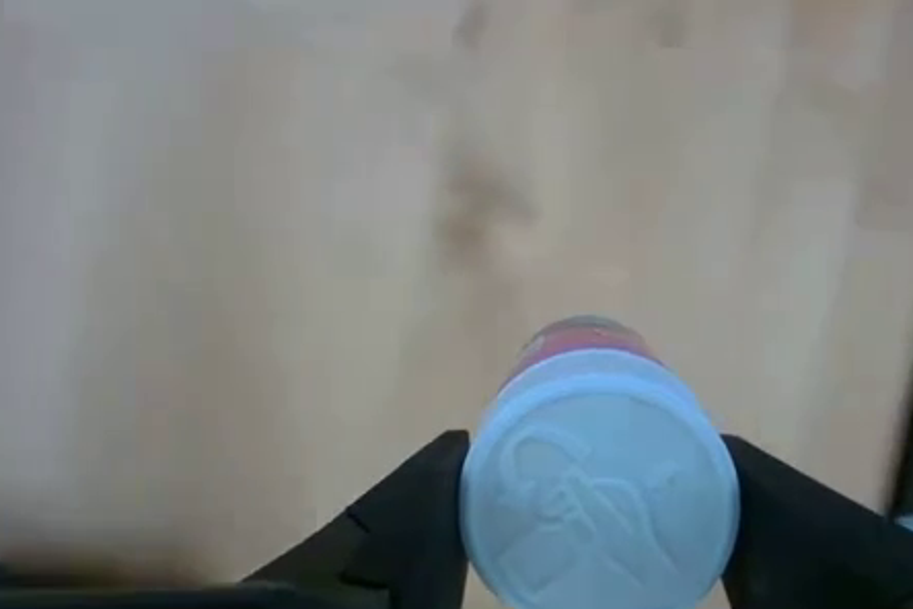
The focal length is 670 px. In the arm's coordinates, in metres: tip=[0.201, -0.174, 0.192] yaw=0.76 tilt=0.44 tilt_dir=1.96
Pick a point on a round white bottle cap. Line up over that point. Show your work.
Round white bottle cap: at (601, 494)
Where the gripper would land: (597, 473)
Gap right in the image ≈ -0.005 m
Gap up in the image ≈ -0.001 m
Image right, in the arm's axes = (cos(yaw), sin(yaw)) = (cos(0.76), sin(0.76)) = (0.725, 0.689)
Image up, in the arm's axes = (-sin(yaw), cos(yaw)) = (-0.689, 0.725)
Move = gap right · image right + gap up · image up = -0.005 · (0.725, 0.689) + (-0.001) · (-0.689, 0.725) = (-0.003, -0.004) m
New position = tip + move = (0.201, -0.174) + (-0.003, -0.004) = (0.198, -0.178) m
Distance to move = √((-0.003)² + (-0.004)²) = 0.005 m
Lined up already (within 0.02 m)? 0.005 < 0.02, so yes
